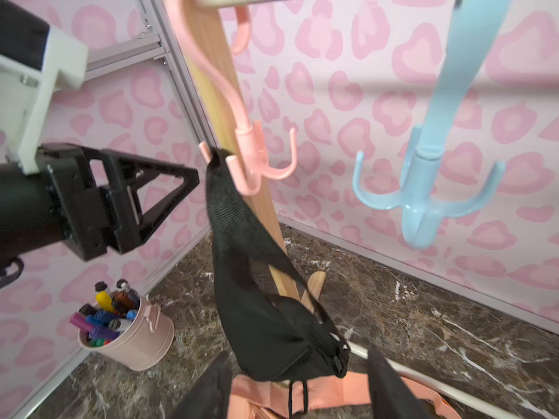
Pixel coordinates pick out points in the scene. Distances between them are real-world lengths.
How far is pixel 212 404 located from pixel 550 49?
38.9 centimetres

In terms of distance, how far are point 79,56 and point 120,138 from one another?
37.9cm

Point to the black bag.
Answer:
[273,326]

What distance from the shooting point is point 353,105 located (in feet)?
1.21

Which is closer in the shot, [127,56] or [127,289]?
[127,289]

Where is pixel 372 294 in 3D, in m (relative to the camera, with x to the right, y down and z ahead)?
(0.188, 0.159, 0.454)

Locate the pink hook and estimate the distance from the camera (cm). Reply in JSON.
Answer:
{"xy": [251, 159], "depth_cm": 16.2}

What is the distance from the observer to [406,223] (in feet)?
0.45

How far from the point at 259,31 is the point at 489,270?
21.92 inches

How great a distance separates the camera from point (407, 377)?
34.0cm

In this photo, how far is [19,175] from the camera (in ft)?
0.52

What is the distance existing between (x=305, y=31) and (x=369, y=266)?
1.384 ft

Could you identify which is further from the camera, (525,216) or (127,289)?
(127,289)

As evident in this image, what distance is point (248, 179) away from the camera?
0.548ft

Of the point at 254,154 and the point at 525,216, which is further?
the point at 525,216

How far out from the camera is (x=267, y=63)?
41.4cm

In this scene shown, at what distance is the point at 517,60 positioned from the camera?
234 mm

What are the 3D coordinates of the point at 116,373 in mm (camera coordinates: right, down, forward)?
(-293, 278, 451)

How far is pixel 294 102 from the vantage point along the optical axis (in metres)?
0.43
